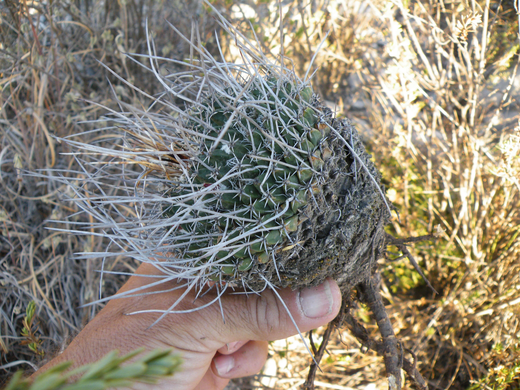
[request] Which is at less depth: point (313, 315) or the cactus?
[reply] Comparing how far point (313, 315) and the cactus are from the camera, the nearer is the cactus.
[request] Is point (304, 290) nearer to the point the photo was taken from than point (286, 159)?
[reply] no
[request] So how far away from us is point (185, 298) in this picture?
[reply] Point (185, 298) has a depth from the camera of 220 millimeters.
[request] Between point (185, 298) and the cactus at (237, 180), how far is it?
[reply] The distance separating the cactus at (237, 180) and point (185, 298) is roughly 84 millimeters.
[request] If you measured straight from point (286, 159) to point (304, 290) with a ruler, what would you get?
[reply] Point (286, 159) and point (304, 290) sit about 79 millimeters from each other.
